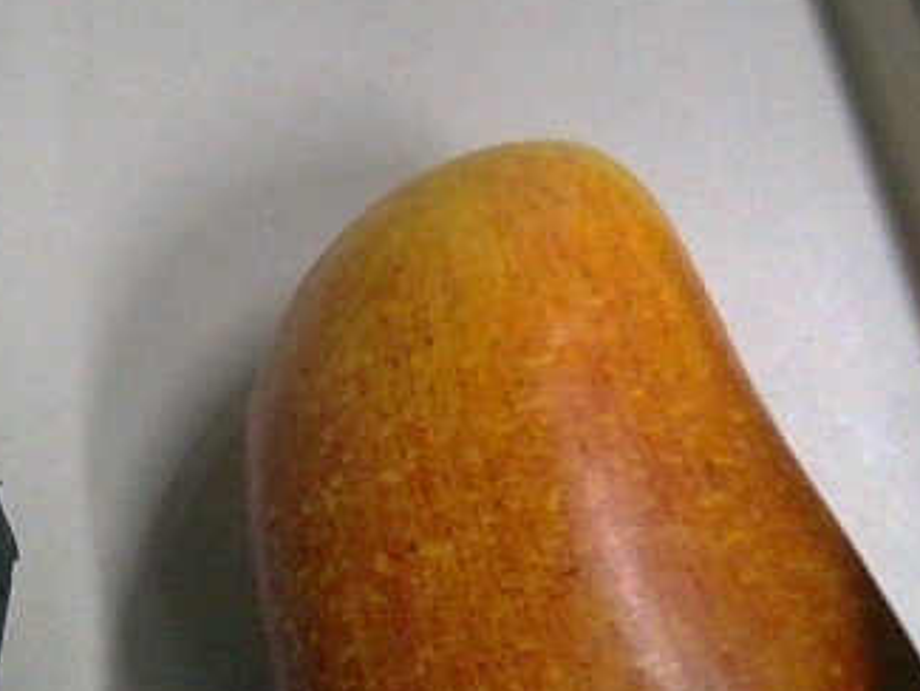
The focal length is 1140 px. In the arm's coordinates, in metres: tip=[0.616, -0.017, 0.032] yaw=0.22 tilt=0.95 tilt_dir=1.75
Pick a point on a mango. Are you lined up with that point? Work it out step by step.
Mango: at (584, 567)
Spot straight below the gripper: (471, 535)
Error right in the image ~ 0.008 m
Error up in the image ~ -0.005 m
Image right, in the arm's axes = (cos(yaw), sin(yaw)) = (cos(0.22), sin(0.22)) = (0.976, 0.218)
Image up, in the arm's axes = (-sin(yaw), cos(yaw)) = (-0.218, 0.976)
Move = error right * image right + error up * image up = 0.008 * (0.976, 0.218) + (-0.005) * (-0.218, 0.976) = (0.009, -0.003) m
Target = tip + move = (0.616, -0.017) + (0.009, -0.003) = (0.625, -0.020) m
Distance to move = sqrt(0.009**2 + (-0.003)**2) = 0.009 m
Lined up (within 0.02 m)? 0.009 < 0.02, so yes
